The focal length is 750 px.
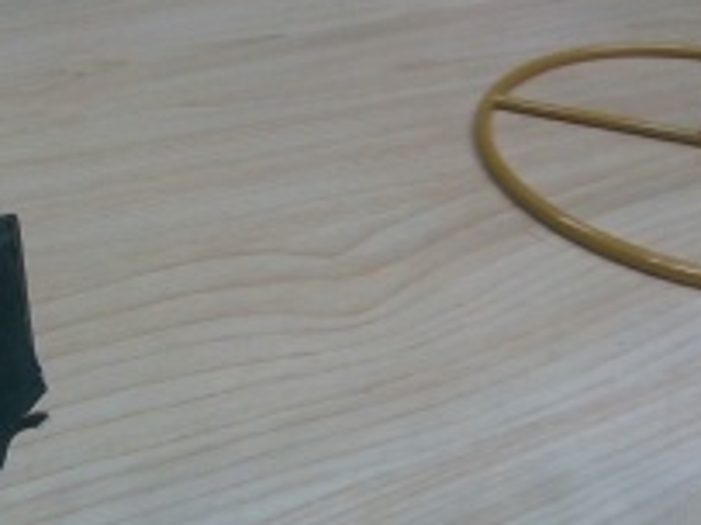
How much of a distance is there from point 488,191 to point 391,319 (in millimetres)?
68

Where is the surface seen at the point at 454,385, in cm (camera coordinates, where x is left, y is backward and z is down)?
(-2.4, -18.1, 2.9)

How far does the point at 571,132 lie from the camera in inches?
10.75

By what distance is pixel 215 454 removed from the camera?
0.17 metres

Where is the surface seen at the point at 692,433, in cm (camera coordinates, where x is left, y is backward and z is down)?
(-7.5, -17.0, 3.8)

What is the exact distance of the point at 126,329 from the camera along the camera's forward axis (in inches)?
7.70

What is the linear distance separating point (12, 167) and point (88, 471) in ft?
0.46

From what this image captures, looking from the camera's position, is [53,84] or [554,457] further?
[53,84]

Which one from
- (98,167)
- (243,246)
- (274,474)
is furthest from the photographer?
(98,167)

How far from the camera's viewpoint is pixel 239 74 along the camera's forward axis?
315 millimetres

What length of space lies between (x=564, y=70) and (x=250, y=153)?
139 millimetres

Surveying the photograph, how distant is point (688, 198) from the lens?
0.24m

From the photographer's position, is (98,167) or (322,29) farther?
(322,29)

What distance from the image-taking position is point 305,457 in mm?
165

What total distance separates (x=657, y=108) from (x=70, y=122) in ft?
0.74

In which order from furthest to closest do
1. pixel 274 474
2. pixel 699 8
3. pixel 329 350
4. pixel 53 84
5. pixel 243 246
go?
pixel 699 8 → pixel 53 84 → pixel 243 246 → pixel 329 350 → pixel 274 474

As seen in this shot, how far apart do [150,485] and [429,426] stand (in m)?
0.06

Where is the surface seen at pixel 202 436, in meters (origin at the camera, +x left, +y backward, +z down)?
(0.034, -0.169, 0.039)

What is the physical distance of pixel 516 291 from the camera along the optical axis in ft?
0.68

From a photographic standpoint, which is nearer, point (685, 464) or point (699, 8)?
point (685, 464)

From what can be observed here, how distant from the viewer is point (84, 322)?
7.76 inches

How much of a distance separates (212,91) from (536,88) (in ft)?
0.43

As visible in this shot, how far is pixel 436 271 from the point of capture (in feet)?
0.70
